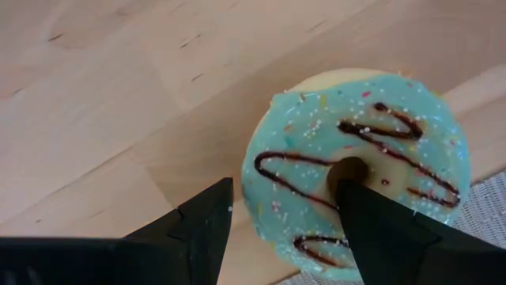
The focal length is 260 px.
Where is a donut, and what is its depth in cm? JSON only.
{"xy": [364, 115], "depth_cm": 8.6}
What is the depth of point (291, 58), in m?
0.10
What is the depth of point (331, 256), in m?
0.10
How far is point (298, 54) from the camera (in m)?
0.10
